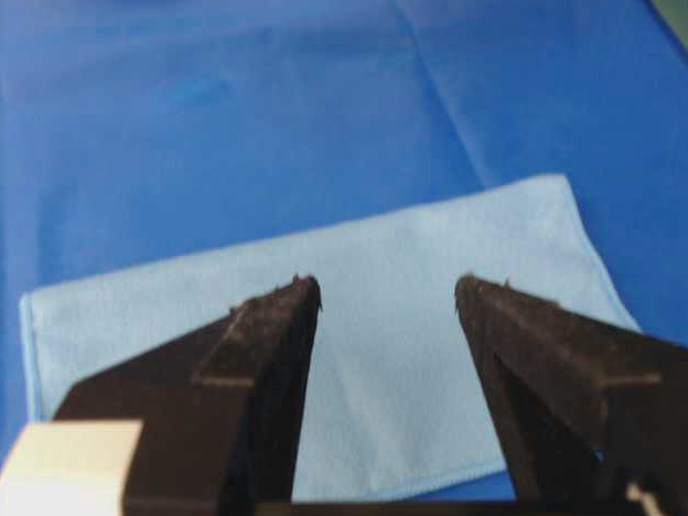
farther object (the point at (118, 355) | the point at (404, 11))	the point at (404, 11)
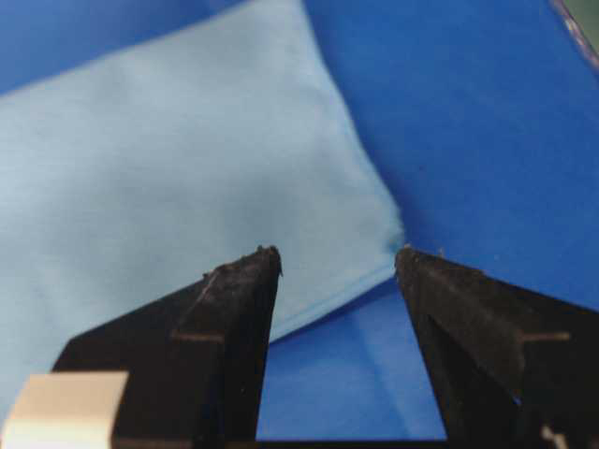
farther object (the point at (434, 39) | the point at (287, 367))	the point at (434, 39)
